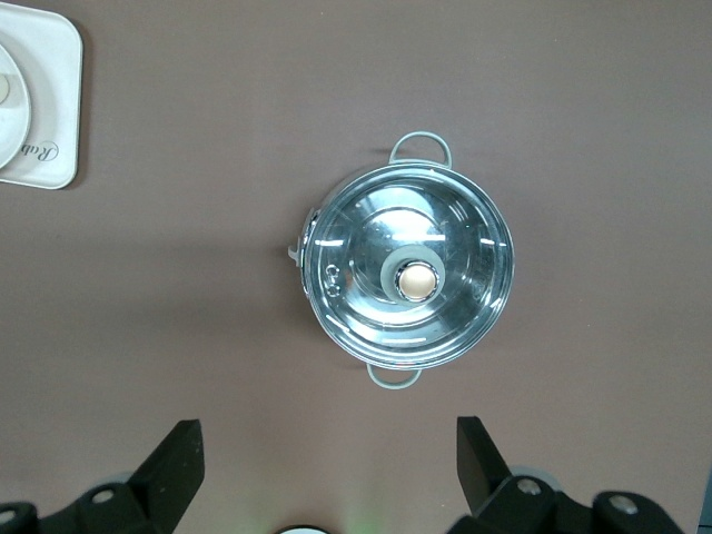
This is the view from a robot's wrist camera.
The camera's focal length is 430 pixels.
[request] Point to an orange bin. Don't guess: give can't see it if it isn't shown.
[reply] can't see it
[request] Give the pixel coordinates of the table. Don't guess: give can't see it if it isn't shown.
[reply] (x=328, y=455)
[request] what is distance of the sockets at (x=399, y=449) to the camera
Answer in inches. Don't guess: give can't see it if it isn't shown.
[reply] can't see it
